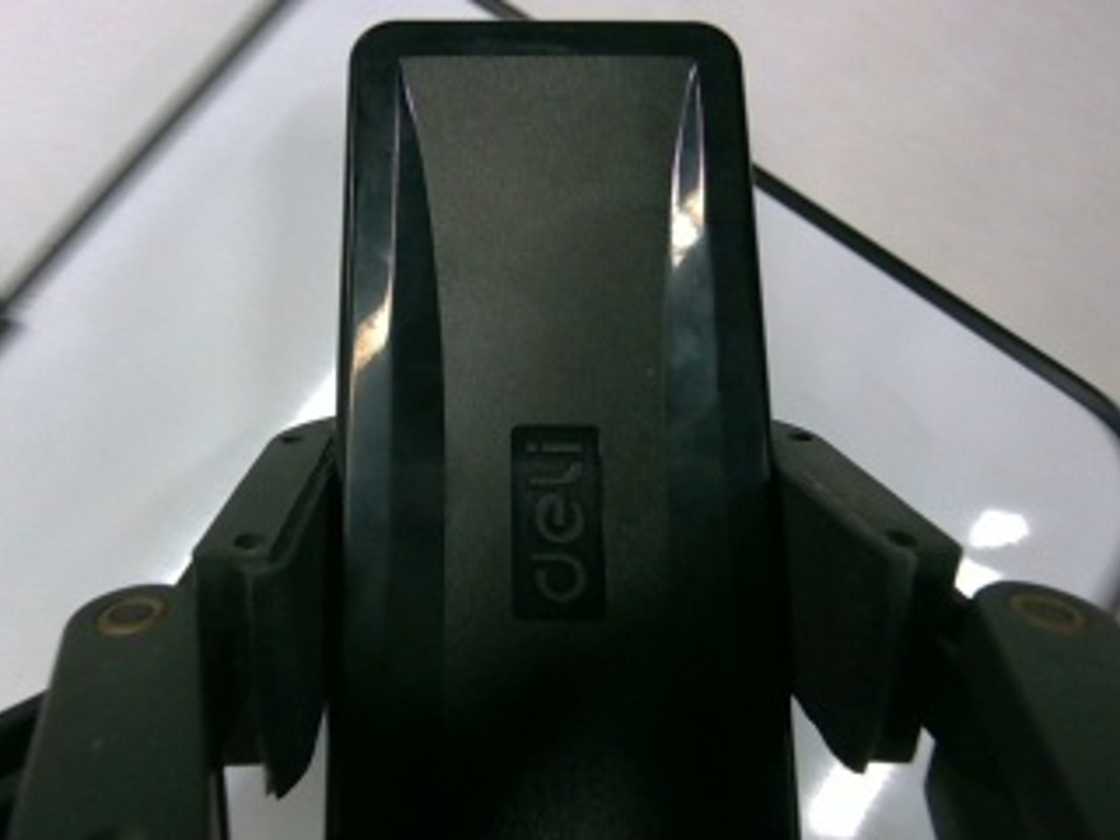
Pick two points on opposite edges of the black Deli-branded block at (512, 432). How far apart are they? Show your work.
Physical span ≈ 4.4 cm
Endpoints: (341, 432), (764, 432)
Span in the image = 764 − 341 = 423 px
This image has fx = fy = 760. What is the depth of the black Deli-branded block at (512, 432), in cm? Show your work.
Depth = focal length × physical span / span in the image = 760 × 4.4 / 423 = 7.9 cm
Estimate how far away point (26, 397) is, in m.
0.116
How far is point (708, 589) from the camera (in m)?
0.075
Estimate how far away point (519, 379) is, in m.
0.079
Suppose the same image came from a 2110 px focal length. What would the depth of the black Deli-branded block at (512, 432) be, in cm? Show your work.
Depth = focal length × physical span / span in the image = 2110 × 4.4 / 423 = 21.9 cm
